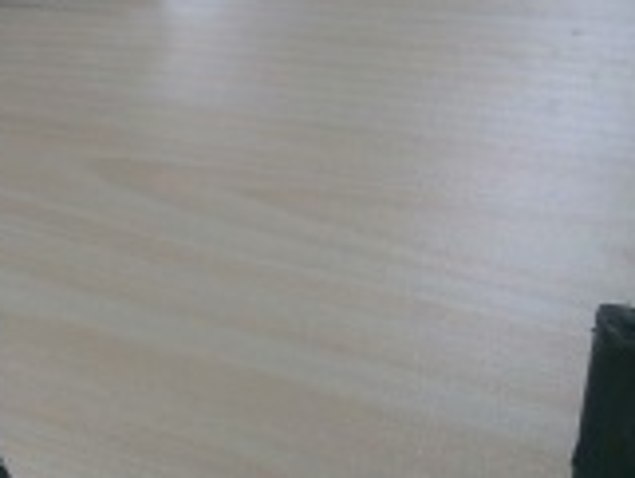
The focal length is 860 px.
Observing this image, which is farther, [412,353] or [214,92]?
[214,92]

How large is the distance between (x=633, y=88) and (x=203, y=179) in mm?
137

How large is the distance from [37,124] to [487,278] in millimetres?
162

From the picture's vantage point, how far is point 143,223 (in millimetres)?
237

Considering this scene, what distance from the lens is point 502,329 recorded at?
0.649 ft

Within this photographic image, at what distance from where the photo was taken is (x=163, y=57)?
0.324 metres

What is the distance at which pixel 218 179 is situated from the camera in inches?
9.99

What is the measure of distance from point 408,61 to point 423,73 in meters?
0.011

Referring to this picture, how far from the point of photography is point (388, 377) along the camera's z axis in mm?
187

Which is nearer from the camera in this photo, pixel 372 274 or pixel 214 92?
pixel 372 274

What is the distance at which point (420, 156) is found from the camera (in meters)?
0.259

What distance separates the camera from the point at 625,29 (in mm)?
318

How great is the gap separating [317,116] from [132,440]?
139 millimetres

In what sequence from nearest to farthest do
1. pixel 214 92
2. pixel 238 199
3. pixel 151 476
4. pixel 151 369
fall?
1. pixel 151 476
2. pixel 151 369
3. pixel 238 199
4. pixel 214 92

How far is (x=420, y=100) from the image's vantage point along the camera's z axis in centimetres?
28.5

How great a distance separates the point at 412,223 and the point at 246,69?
0.111 m

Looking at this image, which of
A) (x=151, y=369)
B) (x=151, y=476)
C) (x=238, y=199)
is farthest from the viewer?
(x=238, y=199)

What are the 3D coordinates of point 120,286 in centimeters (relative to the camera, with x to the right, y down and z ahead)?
(-5.1, 1.2, 21.5)

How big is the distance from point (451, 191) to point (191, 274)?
76 millimetres

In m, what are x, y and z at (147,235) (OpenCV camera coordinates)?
(-0.047, -0.001, 0.232)

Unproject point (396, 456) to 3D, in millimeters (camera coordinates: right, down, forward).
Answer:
(15, 43, 170)

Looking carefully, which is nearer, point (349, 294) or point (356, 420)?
point (356, 420)

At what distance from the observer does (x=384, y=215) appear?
235 millimetres
